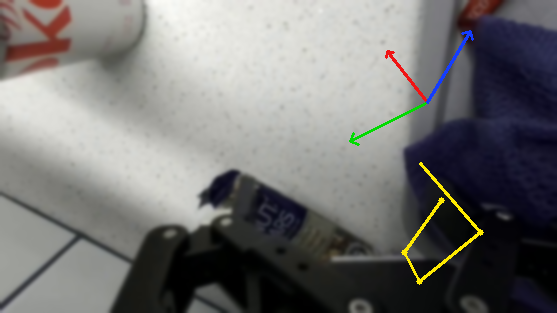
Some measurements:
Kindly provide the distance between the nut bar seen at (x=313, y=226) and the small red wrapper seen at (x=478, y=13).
Roughly 6.3 inches.

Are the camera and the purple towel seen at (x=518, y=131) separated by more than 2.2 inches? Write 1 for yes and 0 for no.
1

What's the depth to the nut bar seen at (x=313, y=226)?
Roughly 8.9 inches from the viewpoint.

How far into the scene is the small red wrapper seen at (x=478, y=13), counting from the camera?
Roughly 6.3 inches.

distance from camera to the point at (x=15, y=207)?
11.0 inches, roughly.

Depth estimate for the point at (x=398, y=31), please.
Its depth is about 7.0 inches.

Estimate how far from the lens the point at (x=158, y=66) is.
8.2 inches or so.

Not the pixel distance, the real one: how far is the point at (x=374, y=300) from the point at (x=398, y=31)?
Somewhere around 6.0 inches.

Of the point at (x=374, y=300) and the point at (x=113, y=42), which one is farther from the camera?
It's the point at (x=113, y=42).

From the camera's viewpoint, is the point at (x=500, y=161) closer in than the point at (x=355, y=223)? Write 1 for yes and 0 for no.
1

